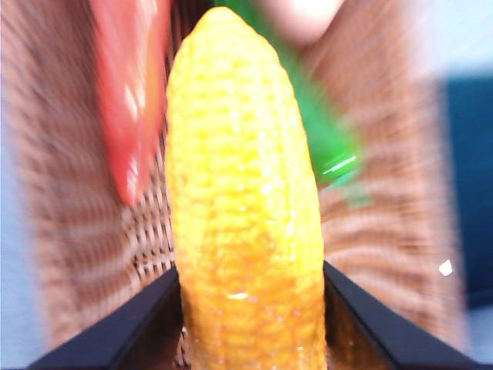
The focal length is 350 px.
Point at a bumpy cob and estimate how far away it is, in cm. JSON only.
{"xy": [243, 209], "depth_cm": 8.3}
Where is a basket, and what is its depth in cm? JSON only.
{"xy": [385, 232], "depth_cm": 20.7}
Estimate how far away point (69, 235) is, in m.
0.167
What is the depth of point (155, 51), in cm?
17.7
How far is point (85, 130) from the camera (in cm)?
18.4
